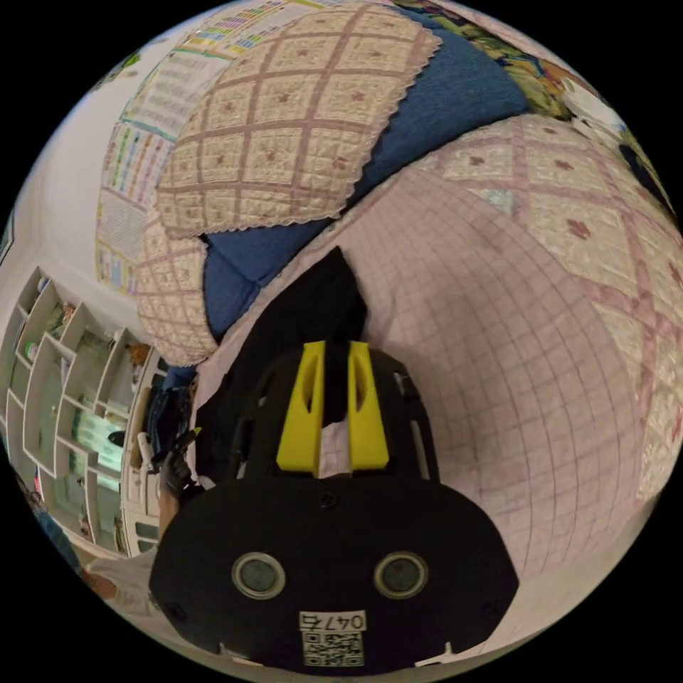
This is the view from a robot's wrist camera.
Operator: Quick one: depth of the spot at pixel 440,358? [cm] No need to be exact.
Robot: 21 centimetres
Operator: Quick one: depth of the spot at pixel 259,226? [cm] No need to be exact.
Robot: 53 centimetres
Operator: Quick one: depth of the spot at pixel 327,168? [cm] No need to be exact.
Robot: 39 centimetres
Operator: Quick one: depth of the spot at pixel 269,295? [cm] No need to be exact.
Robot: 73 centimetres
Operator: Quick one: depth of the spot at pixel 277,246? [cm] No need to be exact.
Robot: 60 centimetres
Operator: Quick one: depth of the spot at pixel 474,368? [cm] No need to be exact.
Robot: 18 centimetres
